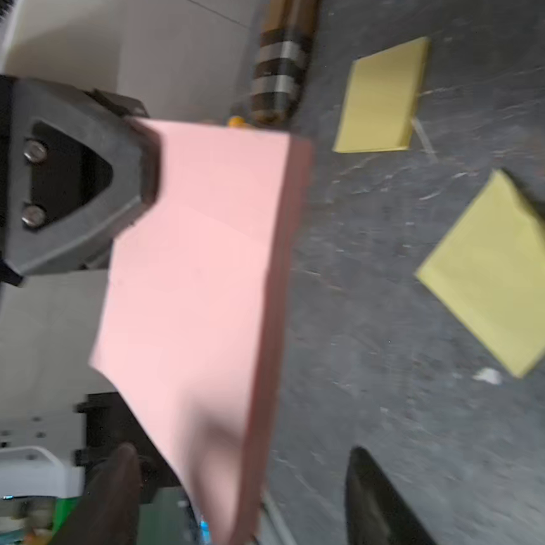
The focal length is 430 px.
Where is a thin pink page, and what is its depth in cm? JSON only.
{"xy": [187, 352], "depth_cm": 9.9}
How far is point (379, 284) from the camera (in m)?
0.312
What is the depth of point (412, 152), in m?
0.304
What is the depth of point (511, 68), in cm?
24.9
